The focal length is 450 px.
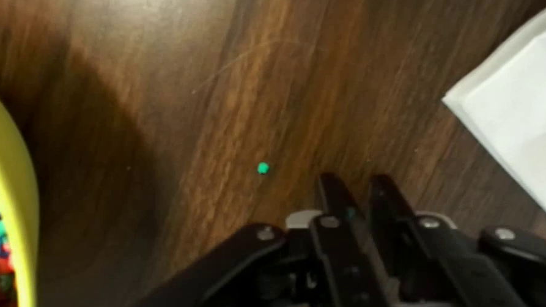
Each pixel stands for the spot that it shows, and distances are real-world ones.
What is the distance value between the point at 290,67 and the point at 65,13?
0.259 ft

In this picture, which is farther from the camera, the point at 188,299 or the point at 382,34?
the point at 382,34

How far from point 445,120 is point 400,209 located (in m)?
0.045

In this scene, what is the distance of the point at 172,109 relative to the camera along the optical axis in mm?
163

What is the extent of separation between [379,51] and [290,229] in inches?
2.84

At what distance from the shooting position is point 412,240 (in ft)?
0.423

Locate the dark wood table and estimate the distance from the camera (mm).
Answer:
[221, 27], 156 mm

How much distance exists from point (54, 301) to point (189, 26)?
12.4cm

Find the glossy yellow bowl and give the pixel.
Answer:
(7, 156)

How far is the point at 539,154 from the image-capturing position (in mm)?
168

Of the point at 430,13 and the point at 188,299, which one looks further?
the point at 430,13

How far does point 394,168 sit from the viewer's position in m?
0.171

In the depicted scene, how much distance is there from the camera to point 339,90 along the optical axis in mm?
163

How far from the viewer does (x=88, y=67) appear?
15.8 centimetres

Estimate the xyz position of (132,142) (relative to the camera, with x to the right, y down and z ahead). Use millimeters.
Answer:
(-52, -4, 166)

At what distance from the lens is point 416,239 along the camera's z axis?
124 millimetres

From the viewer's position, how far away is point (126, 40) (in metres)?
0.156

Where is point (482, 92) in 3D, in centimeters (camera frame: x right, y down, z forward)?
(7.4, -2.2, 15.9)

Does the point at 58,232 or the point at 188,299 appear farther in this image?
the point at 58,232
